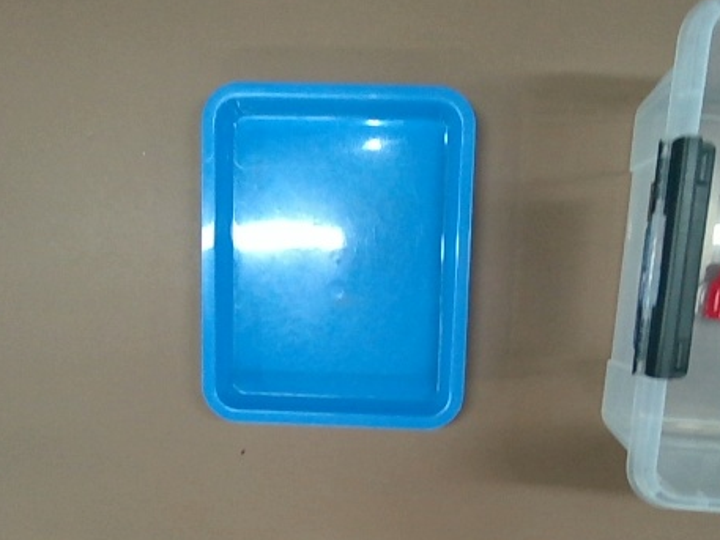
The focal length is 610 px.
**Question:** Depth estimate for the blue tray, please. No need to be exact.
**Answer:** 61 cm

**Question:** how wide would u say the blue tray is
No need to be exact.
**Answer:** 26 cm

